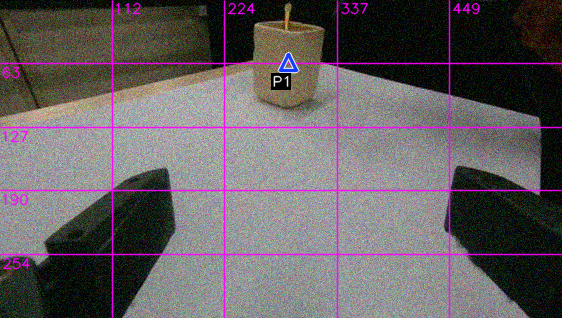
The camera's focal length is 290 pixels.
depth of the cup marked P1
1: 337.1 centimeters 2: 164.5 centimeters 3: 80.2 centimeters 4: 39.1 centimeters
4
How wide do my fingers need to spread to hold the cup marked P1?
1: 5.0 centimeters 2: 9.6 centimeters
2
